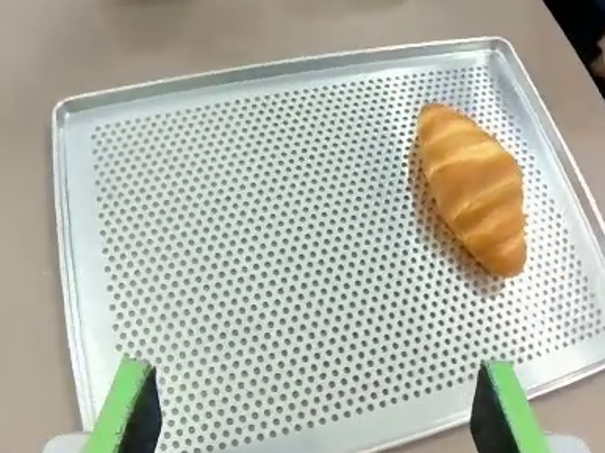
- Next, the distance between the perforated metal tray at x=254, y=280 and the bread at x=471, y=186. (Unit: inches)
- 6.4 in
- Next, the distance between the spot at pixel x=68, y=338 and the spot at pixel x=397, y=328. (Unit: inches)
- 8.7 in
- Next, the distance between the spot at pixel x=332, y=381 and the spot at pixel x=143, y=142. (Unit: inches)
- 8.9 in
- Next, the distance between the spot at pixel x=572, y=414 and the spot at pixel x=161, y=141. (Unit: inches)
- 14.5 in
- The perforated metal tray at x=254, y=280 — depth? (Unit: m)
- 0.383 m
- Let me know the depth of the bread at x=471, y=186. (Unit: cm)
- 37.8 cm
